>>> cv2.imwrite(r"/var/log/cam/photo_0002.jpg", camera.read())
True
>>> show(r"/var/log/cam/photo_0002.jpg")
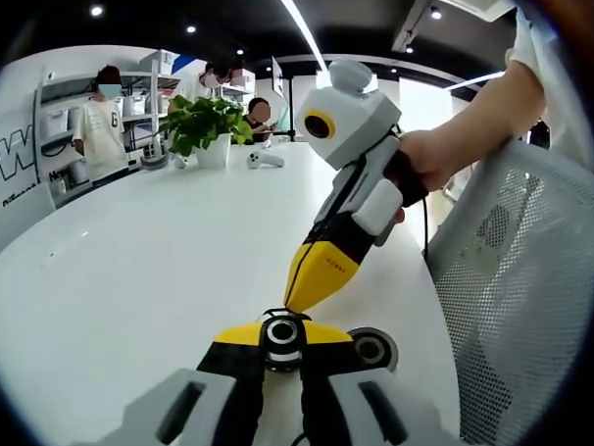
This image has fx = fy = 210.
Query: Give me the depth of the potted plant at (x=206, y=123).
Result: From the lens, the potted plant at (x=206, y=123) is about 61.3 cm away.
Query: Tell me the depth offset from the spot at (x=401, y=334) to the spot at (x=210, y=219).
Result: The depth gap between the spot at (x=401, y=334) and the farther spot at (x=210, y=219) is 18.2 cm.
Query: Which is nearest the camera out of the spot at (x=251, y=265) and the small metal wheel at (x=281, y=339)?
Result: Between the small metal wheel at (x=281, y=339) and the spot at (x=251, y=265), the nearer to the camera turns out to be the small metal wheel at (x=281, y=339).
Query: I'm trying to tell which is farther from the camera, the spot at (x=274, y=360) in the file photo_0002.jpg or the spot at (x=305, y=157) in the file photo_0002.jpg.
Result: Of the spot at (x=274, y=360) in the file photo_0002.jpg and the spot at (x=305, y=157) in the file photo_0002.jpg, the camera is farther from the spot at (x=305, y=157) in the file photo_0002.jpg.
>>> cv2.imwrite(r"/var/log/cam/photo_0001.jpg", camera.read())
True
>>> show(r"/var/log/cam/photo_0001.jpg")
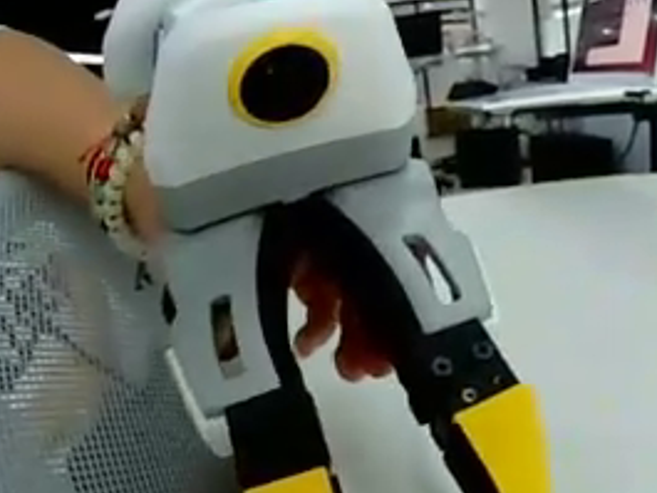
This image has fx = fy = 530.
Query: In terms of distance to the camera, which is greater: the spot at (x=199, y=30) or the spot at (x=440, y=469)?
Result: Depth comparison of the spot at (x=199, y=30) and the spot at (x=440, y=469): the farther is the spot at (x=440, y=469).
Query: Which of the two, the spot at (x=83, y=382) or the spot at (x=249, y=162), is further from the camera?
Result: Ranking the spot at (x=83, y=382) and the spot at (x=249, y=162) by depth, the farther comes out as the spot at (x=83, y=382).
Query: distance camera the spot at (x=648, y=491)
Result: From the lens, the spot at (x=648, y=491) is about 14.3 cm away.
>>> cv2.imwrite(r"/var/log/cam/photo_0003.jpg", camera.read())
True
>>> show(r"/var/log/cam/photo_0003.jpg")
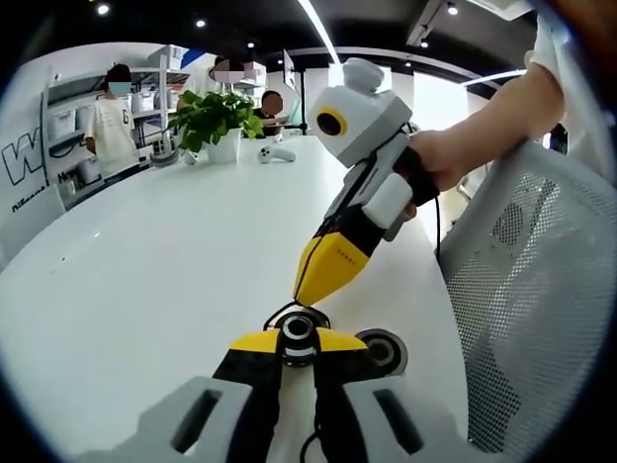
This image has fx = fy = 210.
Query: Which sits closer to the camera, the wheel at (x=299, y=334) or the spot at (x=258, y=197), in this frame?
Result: Measured from the camera, the closer of the wheel at (x=299, y=334) and the spot at (x=258, y=197) is the wheel at (x=299, y=334).
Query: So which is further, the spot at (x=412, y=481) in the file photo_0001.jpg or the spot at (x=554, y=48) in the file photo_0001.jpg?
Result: Between the spot at (x=412, y=481) in the file photo_0001.jpg and the spot at (x=554, y=48) in the file photo_0001.jpg, the object deeper in the scene is the spot at (x=554, y=48) in the file photo_0001.jpg.
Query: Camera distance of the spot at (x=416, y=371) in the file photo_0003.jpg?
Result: Along the camera's viewing axis, the spot at (x=416, y=371) in the file photo_0003.jpg is 10.7 cm out.
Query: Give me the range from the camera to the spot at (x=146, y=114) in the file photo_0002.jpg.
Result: The camera sees the spot at (x=146, y=114) in the file photo_0002.jpg at a depth of 160.5 cm.
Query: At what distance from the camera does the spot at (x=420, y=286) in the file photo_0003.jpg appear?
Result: Judging by eye, the spot at (x=420, y=286) in the file photo_0003.jpg is 18.2 cm from the camera.
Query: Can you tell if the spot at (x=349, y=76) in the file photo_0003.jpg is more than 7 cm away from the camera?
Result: yep
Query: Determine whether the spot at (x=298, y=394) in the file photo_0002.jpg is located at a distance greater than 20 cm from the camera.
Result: nope
